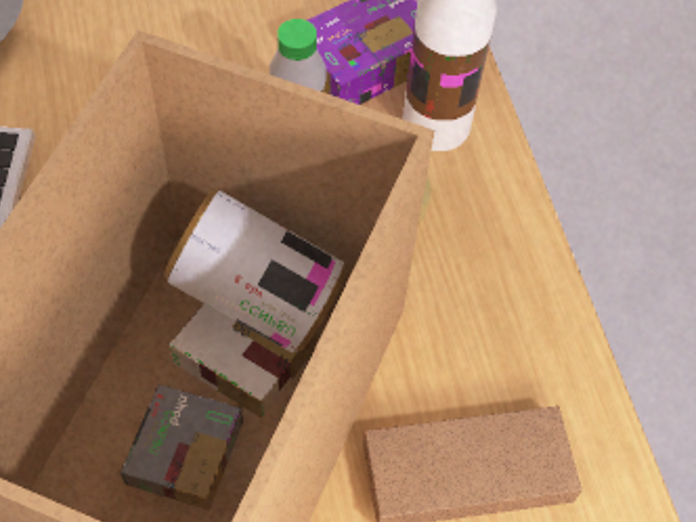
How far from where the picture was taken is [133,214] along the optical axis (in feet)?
2.389

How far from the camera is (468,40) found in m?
0.785

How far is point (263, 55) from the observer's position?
94.6 centimetres

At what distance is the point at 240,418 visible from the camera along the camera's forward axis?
2.399ft

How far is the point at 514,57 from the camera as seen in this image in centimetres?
218.6

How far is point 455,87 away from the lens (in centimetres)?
82.7

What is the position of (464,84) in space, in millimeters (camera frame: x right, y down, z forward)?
(92, -138, 828)

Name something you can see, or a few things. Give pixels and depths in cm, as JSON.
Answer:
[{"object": "bottle", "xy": [453, 24], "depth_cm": 77.3}]

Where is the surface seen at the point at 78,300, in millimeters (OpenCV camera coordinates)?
(-183, 27, 687)

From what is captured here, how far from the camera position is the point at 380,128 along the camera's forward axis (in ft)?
2.062

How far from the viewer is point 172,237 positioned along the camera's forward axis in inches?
32.34
